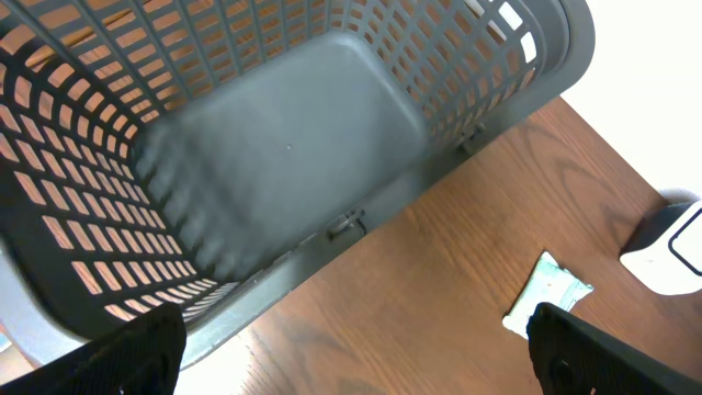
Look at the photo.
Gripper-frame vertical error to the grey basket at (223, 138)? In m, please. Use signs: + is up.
-0.069
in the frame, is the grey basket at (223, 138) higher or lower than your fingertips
higher
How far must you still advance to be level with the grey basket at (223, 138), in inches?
15.8
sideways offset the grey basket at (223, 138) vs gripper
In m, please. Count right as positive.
-0.179
